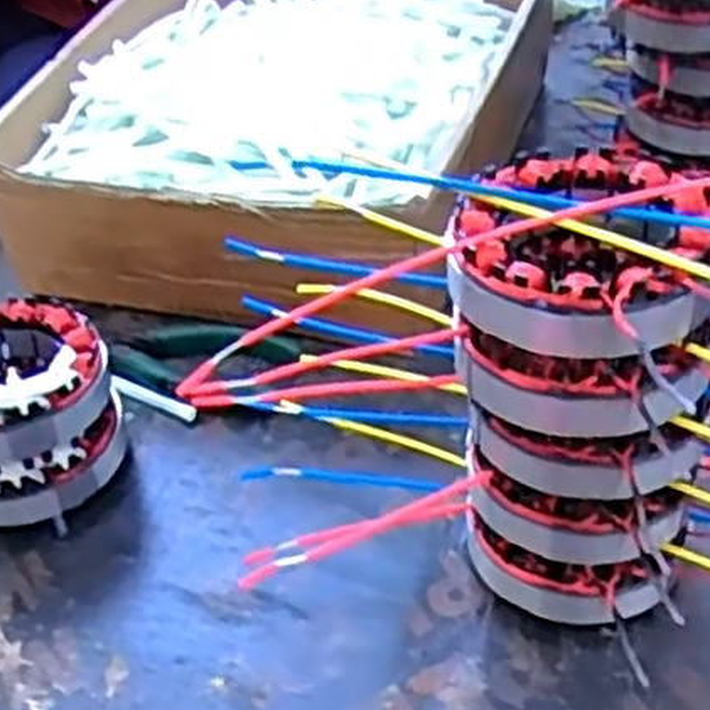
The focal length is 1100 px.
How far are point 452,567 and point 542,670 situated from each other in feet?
0.197

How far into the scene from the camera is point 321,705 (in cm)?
41.0

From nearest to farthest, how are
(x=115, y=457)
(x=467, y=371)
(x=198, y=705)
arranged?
(x=467, y=371)
(x=198, y=705)
(x=115, y=457)

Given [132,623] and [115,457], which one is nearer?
[132,623]

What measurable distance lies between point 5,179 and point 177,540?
0.203 m

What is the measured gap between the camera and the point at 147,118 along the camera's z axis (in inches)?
22.82

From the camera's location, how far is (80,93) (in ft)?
1.982

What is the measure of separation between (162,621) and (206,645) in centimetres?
2.3

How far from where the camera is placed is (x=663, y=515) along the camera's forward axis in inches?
15.42

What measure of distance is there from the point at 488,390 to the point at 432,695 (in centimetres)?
12.5

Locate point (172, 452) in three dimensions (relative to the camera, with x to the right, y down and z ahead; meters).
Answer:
(-0.085, 0.046, 0.516)

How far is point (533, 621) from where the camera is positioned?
1.403 ft

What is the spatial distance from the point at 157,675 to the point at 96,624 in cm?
3.9

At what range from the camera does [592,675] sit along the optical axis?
0.409m

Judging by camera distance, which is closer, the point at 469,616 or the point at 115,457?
the point at 469,616

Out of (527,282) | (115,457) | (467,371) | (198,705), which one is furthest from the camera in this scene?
(115,457)

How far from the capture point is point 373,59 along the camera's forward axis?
2.033ft

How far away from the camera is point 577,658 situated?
0.415 m

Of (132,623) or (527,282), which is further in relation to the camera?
(132,623)

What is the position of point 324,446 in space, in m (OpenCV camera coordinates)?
(-0.014, 0.042, 0.510)

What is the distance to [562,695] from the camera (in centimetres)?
40.4

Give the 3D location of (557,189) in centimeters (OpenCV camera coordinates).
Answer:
(6.8, -5.5, 37.3)

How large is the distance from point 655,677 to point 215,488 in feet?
0.681
